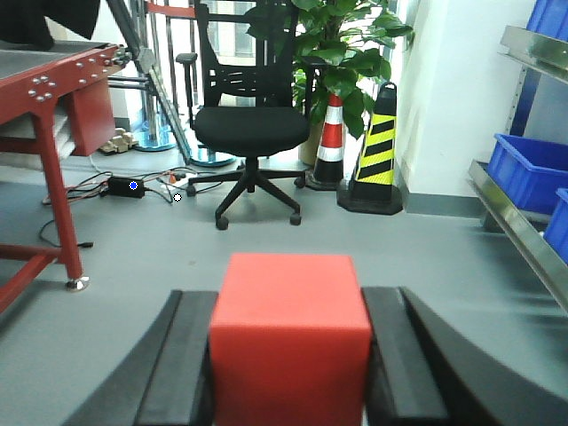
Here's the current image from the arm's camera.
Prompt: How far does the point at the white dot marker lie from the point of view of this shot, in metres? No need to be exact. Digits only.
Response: 2.3

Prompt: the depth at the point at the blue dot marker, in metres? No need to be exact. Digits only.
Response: 2.2

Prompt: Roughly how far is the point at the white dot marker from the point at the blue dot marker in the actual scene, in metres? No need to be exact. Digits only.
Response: 0.2

